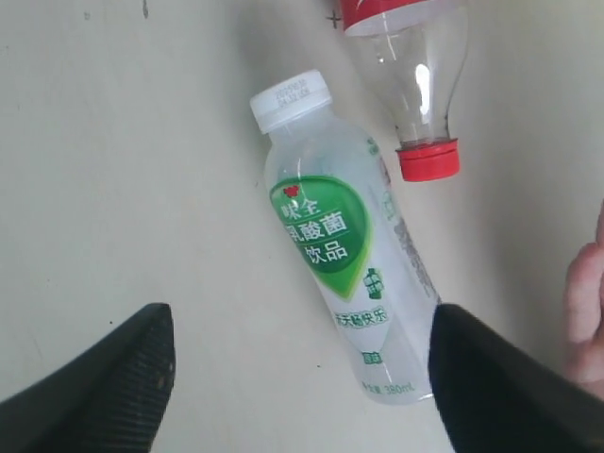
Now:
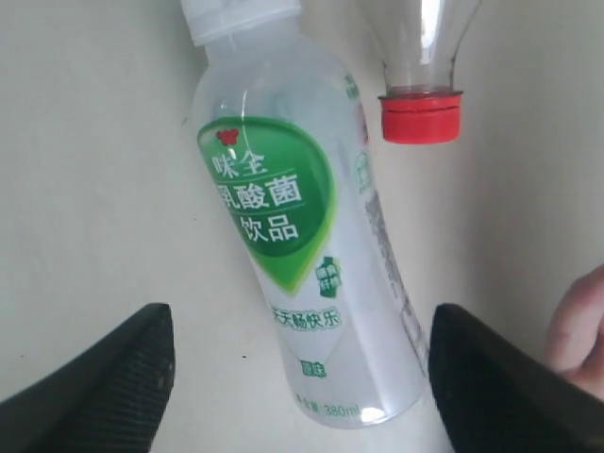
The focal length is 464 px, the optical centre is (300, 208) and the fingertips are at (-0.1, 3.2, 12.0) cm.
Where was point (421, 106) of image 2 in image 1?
[427, 152]
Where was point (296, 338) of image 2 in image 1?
[356, 334]
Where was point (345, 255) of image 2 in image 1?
[384, 266]
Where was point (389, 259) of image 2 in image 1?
[420, 268]
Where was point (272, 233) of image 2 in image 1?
[329, 255]
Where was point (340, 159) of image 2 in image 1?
[371, 197]
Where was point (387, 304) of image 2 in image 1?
[422, 302]
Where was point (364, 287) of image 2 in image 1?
[402, 289]
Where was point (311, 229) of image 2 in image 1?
[356, 249]
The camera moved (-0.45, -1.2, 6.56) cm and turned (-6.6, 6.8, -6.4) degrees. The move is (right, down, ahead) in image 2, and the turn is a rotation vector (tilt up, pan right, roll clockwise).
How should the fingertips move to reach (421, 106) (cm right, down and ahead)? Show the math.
In image 1: (427, 152)
Lens distortion: small
With the camera's turn undone = (427, 152) rotated by (6.6, -6.8, 6.4) degrees = (380, 111)
Shift in x = 380 - 421 = -41 px
Pixels from centre = 380 - 300 = 80 px
Depth = (focal length * move right - pixels from centre * move ahead) / shift = (464 * (-0.45) - 80 * 6.56) / (-41) = (-208.8 - 524.8) / (-41) = -733.6 / (-41) = 17.9 cm
Right of the camera = (x - centre x) * depth / focal length = (421 - 300) * 17.9 / 464 = 4.7 cm
Down from the camera = (y - centre y) * depth / focal length = (106 - 208) * 17.9 / 464 = -3.9 cm
From the fingertips = (right, down, depth) - fingertips = (4.7, -3.9, 17.9) - (-0.1, 3.2, 12.0) = (4.8, -7.1, 5.9) cm
Is that point where the fingertips would close? no
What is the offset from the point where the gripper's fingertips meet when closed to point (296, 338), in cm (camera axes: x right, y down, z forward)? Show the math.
In image 1: (356, 334)
Lens distortion: small
With the camera's turn undone = (356, 334) rotated by (6.6, -6.8, 6.4) degrees = (289, 280)
Shift in y = 280 - 338 = -58 px
Pixels from centre = 280 - 208 = 72 px
Depth = (focal length * move down - pixels from centre * move ahead) / shift = (464 * (-1.2) - 72 * 6.56) / (-58) = (-556.8 - 472.32) / (-58) = -1029.12 / (-58) = 17.7 cm
Right of the camera = (x - centre x) * depth / focal length = (296 - 300) * 17.7 / 464 = -0.2 cm
Down from the camera = (y - centre y) * depth / focal length = (338 - 208) * 17.7 / 464 = 5.0 cm
From the fingertips = (right, down, depth) - fingertips = (-0.2, 5.0, 17.7) - (-0.1, 3.2, 12.0) = (-0.1, 1.8, 5.7) cm
Is that point where the fingertips would close? no
